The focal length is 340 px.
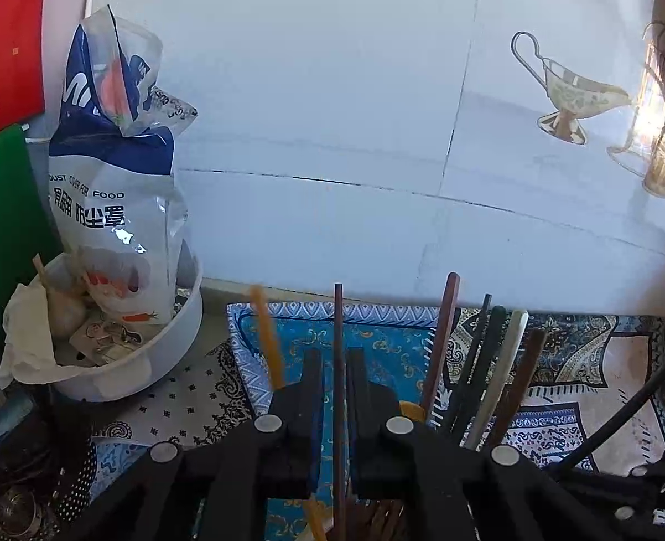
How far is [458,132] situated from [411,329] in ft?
0.675

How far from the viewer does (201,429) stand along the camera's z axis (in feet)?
0.841

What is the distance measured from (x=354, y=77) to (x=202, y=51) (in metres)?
0.127

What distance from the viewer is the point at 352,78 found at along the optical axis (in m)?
0.229

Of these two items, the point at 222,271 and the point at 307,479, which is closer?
the point at 307,479

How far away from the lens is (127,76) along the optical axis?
133mm

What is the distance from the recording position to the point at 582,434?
267 mm

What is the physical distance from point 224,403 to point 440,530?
0.278 metres

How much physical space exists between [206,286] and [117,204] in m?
0.180

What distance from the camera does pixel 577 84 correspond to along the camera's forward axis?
194 millimetres

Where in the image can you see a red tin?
(1, 49)

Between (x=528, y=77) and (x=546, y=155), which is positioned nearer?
(x=528, y=77)

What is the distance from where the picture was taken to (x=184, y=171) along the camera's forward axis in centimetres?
28.9

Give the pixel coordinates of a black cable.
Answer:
[632,403]

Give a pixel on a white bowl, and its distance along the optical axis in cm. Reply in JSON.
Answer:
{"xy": [156, 365], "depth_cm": 22.5}

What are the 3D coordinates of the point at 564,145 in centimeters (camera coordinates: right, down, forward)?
(20.0, -10.8, 22.9)

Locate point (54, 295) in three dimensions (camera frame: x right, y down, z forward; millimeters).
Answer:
(-261, 23, 239)

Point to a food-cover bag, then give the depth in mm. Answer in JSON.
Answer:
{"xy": [118, 204], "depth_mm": 185}

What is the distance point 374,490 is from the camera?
6.3cm

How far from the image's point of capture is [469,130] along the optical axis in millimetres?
240

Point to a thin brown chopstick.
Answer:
(339, 337)

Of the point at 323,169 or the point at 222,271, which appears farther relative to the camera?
the point at 222,271
